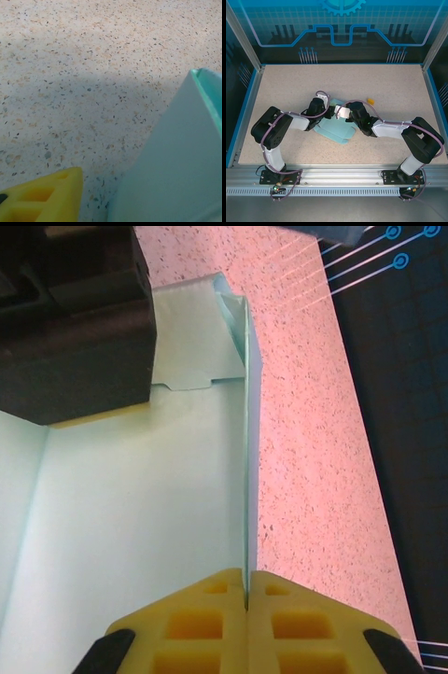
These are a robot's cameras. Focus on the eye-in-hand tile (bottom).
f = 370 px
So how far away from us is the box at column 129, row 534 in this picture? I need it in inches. 5.8in.
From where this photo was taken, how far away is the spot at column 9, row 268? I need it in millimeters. 69mm.
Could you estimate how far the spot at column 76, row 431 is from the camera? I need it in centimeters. 17.0cm.
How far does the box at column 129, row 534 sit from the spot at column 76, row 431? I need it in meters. 0.056m.
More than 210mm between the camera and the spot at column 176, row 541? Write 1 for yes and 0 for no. 0
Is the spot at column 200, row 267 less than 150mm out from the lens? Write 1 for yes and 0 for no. 0
